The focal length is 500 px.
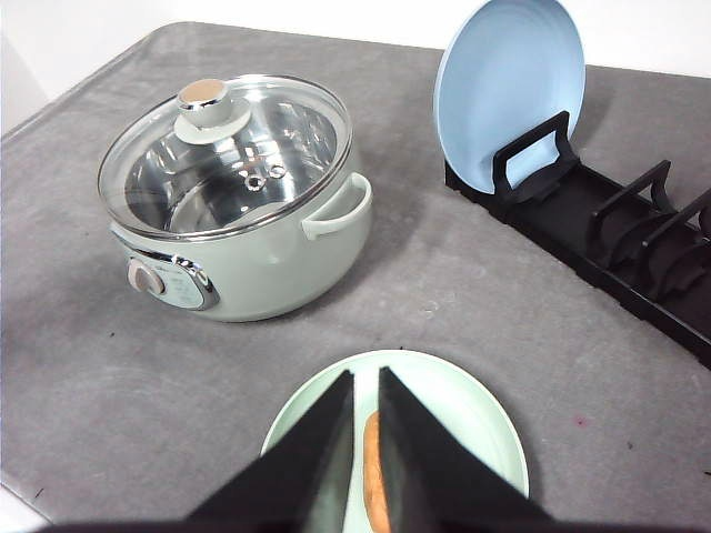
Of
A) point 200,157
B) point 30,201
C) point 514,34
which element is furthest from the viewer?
point 30,201

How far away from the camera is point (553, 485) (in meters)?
0.372

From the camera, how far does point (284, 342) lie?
48.5cm

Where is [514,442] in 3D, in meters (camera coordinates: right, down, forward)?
(0.111, 0.131, 0.373)

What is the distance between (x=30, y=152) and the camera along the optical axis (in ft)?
2.540

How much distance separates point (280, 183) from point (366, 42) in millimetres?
410

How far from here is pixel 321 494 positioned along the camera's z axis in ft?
0.243

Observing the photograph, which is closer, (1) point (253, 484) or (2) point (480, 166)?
(1) point (253, 484)

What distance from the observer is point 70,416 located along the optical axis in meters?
0.465

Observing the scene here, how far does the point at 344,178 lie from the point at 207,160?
7.63 inches

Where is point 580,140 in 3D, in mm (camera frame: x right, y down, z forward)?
(263, -152, 616)

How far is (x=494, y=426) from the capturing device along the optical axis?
0.390 m

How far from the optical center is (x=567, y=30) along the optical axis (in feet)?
1.709

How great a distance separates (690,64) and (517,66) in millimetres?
311

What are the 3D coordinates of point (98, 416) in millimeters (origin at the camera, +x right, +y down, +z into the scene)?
(-244, 139, 461)

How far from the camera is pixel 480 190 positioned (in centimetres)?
53.1

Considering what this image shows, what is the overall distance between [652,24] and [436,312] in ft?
1.653

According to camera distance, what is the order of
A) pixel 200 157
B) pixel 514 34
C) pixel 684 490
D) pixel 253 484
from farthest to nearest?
pixel 200 157, pixel 514 34, pixel 684 490, pixel 253 484

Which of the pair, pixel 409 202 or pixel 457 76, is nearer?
pixel 457 76

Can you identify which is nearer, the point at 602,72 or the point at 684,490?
the point at 684,490

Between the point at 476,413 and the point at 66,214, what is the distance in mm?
576

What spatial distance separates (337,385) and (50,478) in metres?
0.439

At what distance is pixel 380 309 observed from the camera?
49.5 centimetres
